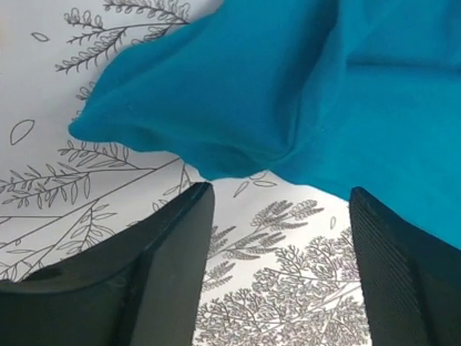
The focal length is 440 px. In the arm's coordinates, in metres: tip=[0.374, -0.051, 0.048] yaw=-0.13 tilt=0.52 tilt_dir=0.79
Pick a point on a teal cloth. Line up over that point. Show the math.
Teal cloth: pixel (441, 60)
Where the gripper would land: (259, 163)
Offset right in the image ≈ 0.080 m
Offset up in the image ≈ 0.032 m
Image right, in the arm's axes = (cos(yaw), sin(yaw)) = (cos(-0.13), sin(-0.13)) = (0.992, -0.130)
Image up, in the arm's axes = (-sin(yaw), cos(yaw)) = (0.130, 0.992)
Move = offset right × image right + offset up × image up = 0.080 × (0.992, -0.130) + 0.032 × (0.130, 0.992) = (0.084, 0.021) m
New position = tip + move = (0.374, -0.051) + (0.084, 0.021) = (0.458, -0.030) m
Length of the move = √(0.084² + 0.021²) = 0.087 m
Lined up before the move (within 0.02 m)? 0.087 ≥ 0.02, so no
